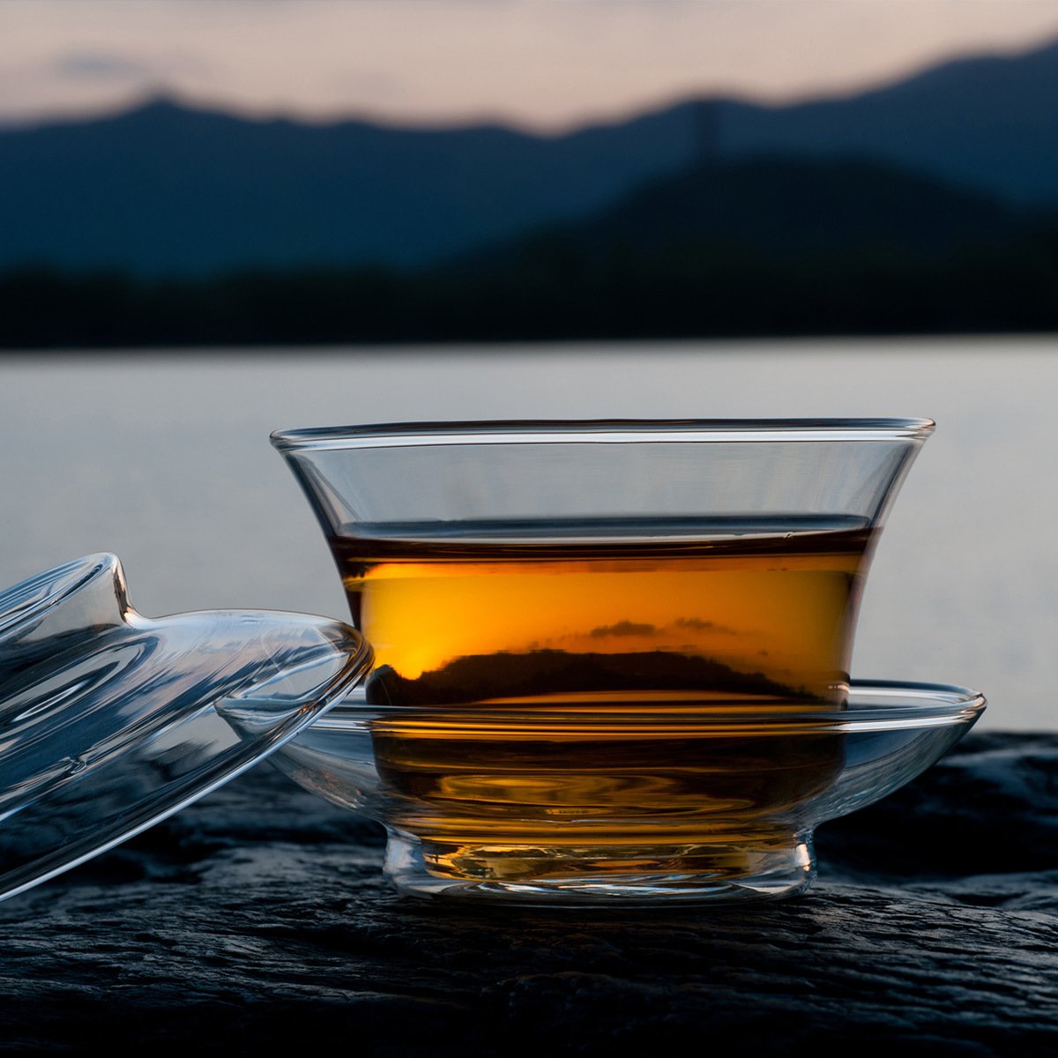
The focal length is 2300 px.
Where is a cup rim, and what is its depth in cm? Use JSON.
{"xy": [604, 434], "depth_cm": 33.9}
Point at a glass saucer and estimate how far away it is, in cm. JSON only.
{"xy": [617, 793], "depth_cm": 33.4}
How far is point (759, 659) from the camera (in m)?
0.34
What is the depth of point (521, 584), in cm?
34.0
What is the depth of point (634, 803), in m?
0.33
